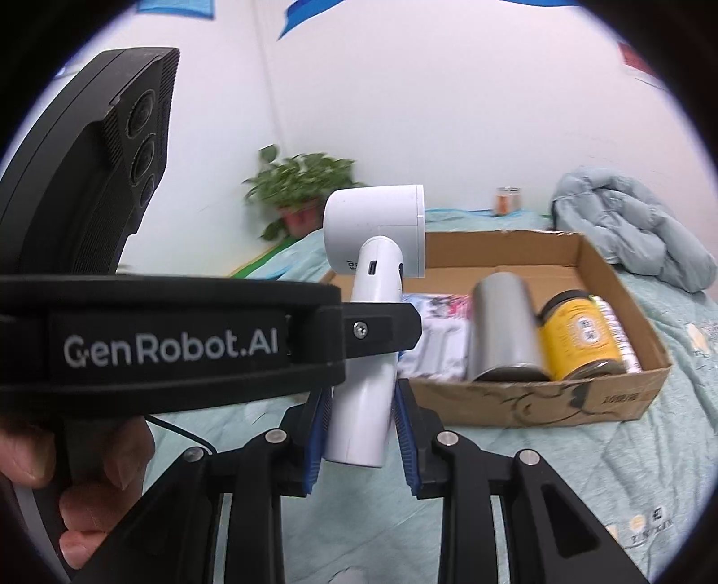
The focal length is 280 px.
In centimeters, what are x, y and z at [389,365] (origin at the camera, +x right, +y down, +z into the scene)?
(1.1, 2.2, 10.5)

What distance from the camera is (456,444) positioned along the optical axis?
0.216ft

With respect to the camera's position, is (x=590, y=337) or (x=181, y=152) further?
(x=181, y=152)

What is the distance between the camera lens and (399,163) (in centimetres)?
93.3

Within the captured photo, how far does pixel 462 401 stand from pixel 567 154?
1.029 metres

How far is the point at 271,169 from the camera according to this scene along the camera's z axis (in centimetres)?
90.0

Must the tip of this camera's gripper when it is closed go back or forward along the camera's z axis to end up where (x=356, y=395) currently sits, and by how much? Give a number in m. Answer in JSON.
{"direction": "back", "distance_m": 0.034}

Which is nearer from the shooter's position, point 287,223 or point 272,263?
point 272,263

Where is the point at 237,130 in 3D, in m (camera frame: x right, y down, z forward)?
(-0.471, -0.666, 0.794)

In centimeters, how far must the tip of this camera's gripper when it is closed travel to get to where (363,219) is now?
8.0

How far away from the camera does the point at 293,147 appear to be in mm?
1016

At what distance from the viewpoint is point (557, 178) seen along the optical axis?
73.8cm

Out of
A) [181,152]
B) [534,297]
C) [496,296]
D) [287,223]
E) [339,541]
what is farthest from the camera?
[287,223]

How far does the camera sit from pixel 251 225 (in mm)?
956

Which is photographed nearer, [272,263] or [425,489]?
[425,489]

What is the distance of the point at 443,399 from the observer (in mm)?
220

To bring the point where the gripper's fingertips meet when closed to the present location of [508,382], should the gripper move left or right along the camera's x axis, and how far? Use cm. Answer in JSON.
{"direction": "right", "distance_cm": 11.8}

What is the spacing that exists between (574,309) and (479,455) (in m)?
0.239

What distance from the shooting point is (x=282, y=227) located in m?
1.097

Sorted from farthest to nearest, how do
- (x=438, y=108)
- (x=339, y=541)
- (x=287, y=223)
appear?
(x=287, y=223) > (x=438, y=108) > (x=339, y=541)

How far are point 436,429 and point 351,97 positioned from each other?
3.736ft

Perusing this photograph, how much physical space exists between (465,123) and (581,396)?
0.961 metres

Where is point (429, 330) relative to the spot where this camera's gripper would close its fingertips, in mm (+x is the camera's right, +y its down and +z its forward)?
(74, -12, 174)

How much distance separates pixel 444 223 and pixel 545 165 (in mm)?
478

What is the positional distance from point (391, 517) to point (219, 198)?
0.977m

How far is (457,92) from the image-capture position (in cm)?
70.7

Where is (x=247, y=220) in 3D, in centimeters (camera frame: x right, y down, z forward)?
(-43.5, -33.3, 93.7)
